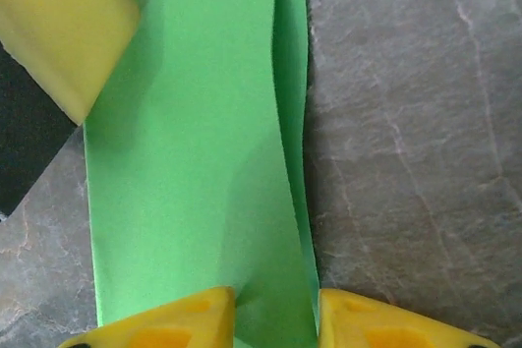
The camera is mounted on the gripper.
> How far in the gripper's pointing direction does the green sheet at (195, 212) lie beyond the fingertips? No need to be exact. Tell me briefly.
About 3 centimeters, forward only.
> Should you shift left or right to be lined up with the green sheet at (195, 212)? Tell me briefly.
Pretty sure it's left.
